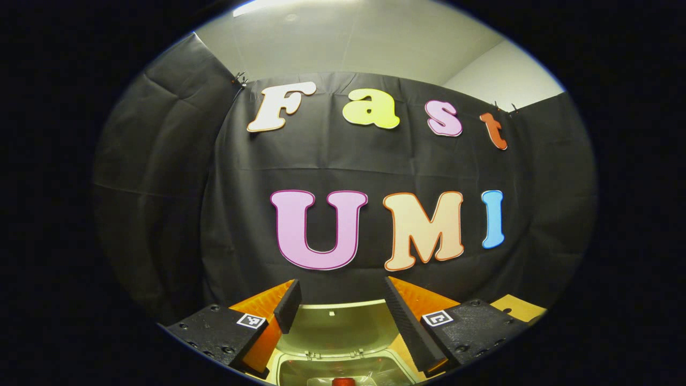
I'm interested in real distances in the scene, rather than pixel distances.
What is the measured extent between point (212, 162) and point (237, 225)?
30.9cm

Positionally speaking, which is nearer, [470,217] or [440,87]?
[470,217]

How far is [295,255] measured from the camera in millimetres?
494

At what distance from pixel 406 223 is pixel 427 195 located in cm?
13.7

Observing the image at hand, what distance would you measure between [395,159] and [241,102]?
723 millimetres

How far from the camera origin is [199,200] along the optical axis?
46.9 cm

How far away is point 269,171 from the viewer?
1.723ft

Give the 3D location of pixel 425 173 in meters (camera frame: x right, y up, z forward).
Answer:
(0.294, 0.082, 0.549)

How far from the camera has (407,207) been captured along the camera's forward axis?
1.726ft

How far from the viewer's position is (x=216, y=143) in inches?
20.67

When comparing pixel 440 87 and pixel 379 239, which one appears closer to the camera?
pixel 379 239

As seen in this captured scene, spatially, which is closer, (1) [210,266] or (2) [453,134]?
(1) [210,266]

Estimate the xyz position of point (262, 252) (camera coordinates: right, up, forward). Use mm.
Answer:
(-272, -225, 497)

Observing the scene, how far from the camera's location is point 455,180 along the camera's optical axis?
541 millimetres

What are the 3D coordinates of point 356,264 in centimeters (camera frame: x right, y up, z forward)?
(4.3, -25.4, 49.7)

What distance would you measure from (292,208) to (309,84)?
23.48 inches

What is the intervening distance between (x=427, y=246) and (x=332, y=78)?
34.78 inches

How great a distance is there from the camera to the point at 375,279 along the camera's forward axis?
49.5 cm

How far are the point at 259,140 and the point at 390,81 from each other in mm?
648

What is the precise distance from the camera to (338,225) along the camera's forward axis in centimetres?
50.4

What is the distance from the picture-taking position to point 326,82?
596 millimetres
